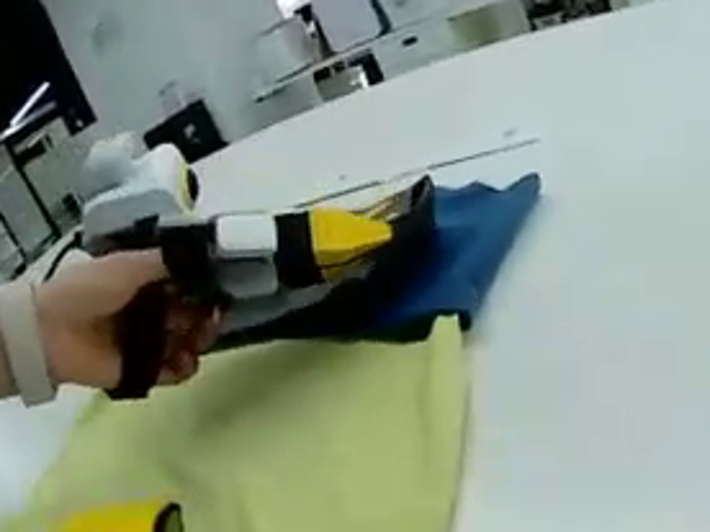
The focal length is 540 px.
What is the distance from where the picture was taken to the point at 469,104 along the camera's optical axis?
66.3 cm

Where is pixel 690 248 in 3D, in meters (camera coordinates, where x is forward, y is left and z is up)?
(0.237, -0.168, 0.009)

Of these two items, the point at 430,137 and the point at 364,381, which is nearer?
the point at 364,381

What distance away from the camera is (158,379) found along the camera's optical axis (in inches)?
11.67

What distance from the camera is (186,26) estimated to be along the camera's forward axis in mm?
2657

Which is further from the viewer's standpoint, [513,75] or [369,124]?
[369,124]

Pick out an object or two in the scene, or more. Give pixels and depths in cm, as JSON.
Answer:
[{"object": "yellow-and-navy fabric garment", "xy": [309, 481], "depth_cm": 23.2}]

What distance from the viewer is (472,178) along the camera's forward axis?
446 millimetres

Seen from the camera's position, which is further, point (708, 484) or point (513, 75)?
point (513, 75)

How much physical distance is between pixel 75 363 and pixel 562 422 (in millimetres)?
243

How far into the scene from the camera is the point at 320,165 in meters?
0.730

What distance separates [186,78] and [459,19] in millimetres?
1480

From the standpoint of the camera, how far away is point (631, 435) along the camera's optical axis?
17.1 centimetres

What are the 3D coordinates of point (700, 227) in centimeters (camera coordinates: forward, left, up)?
(24.6, -18.2, 2.1)

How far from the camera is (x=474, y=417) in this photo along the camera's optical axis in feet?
0.724

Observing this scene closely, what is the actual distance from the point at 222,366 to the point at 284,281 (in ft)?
0.376

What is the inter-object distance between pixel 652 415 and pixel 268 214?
0.201 meters

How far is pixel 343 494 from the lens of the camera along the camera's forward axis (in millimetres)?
216
